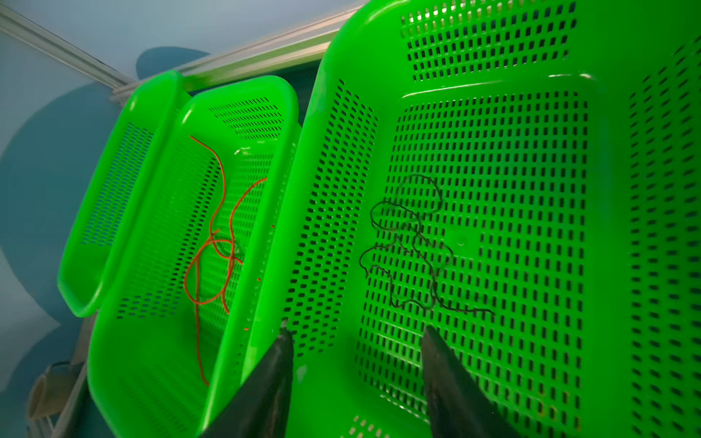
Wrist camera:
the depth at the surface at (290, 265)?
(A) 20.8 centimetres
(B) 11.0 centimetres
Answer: (A)
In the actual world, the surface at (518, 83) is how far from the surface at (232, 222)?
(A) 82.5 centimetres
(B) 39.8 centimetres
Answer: (B)
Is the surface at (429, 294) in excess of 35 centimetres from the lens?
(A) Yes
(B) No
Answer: (B)
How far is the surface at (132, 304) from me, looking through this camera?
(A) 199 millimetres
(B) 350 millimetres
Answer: (B)
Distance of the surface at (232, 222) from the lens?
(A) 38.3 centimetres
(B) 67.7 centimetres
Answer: (A)
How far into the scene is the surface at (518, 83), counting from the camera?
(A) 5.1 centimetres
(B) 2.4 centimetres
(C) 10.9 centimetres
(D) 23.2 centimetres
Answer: (D)
